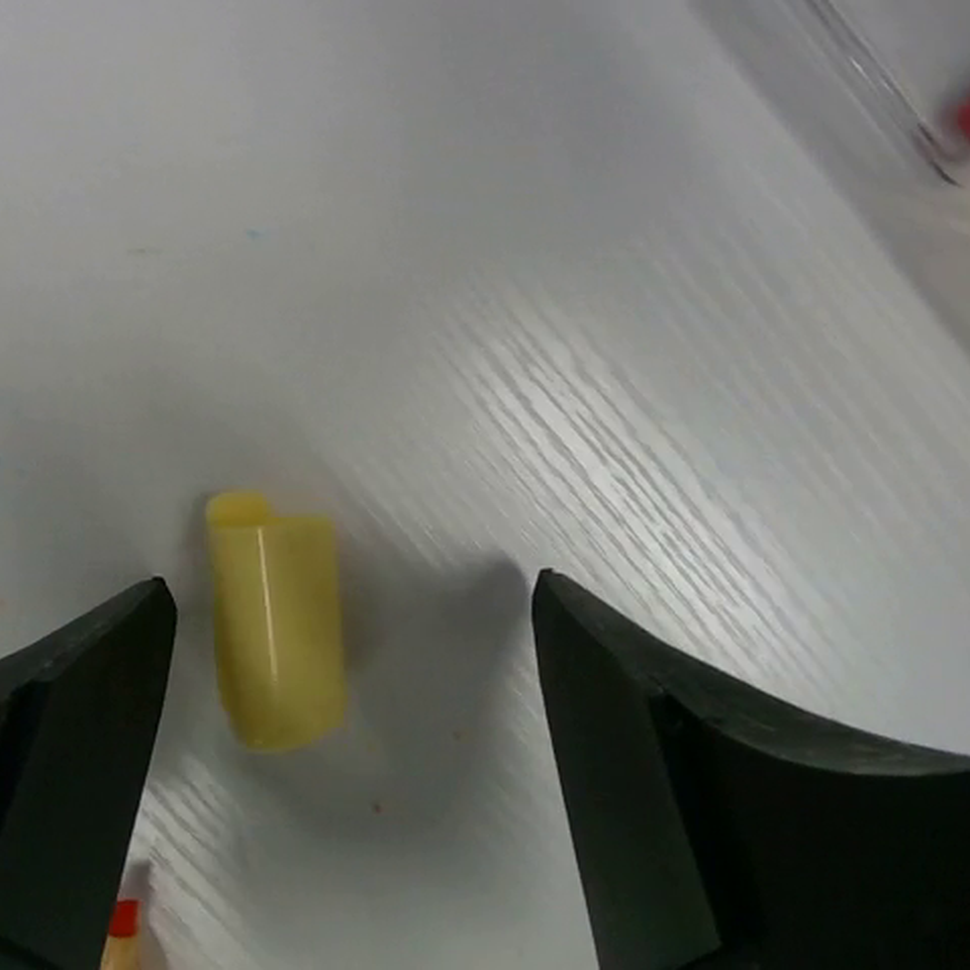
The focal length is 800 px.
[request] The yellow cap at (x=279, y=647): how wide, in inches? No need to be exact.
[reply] 1 in
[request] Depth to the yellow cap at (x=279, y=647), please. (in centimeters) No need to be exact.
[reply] 14 cm
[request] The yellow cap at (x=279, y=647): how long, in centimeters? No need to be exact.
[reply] 4 cm
